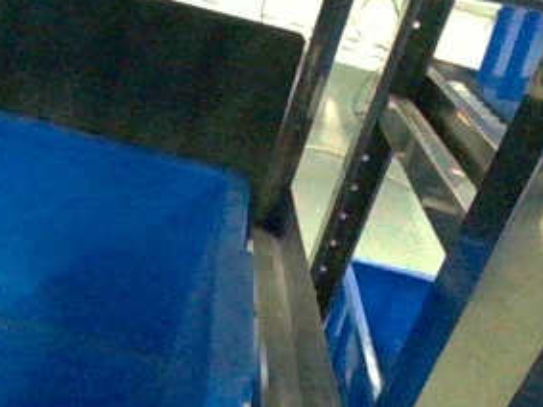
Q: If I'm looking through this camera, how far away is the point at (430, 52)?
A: Looks like 953 mm.
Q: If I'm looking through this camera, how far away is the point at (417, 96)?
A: Looks like 971 mm.
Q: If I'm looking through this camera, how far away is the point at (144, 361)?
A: Looks like 598 mm.
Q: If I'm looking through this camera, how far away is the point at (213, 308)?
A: Looks like 399 mm.
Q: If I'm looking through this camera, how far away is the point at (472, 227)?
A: Looks like 315 mm.
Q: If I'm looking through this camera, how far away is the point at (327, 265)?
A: Looks like 1090 mm.
